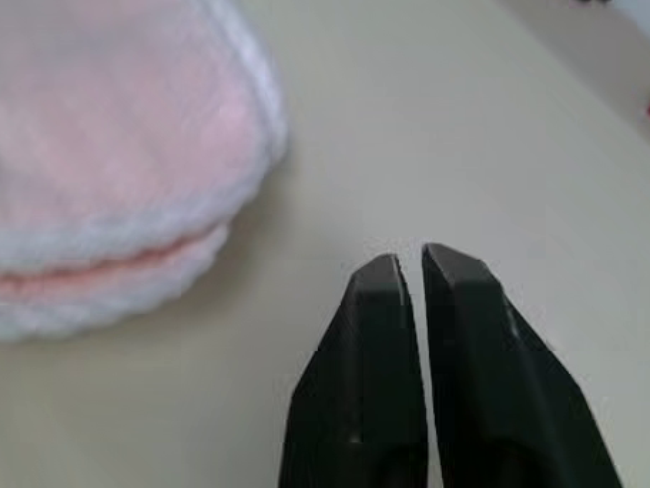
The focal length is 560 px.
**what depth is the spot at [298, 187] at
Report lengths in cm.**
18.8 cm

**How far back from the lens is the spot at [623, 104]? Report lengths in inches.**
14.9 in

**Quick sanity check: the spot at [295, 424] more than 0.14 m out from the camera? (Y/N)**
N

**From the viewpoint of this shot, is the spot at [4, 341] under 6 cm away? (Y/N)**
N

